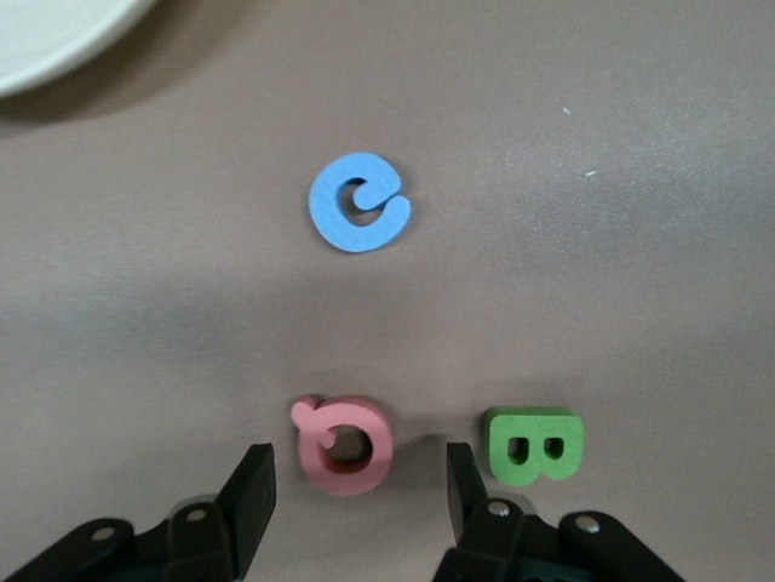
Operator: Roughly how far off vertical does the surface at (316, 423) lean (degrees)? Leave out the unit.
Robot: 88
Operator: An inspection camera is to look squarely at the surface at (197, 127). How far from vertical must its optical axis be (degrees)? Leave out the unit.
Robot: 0
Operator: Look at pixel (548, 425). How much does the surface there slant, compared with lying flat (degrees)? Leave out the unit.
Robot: 7
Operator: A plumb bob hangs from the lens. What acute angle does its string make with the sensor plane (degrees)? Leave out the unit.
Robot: 85
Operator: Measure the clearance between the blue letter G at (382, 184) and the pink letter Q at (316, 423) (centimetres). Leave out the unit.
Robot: 5
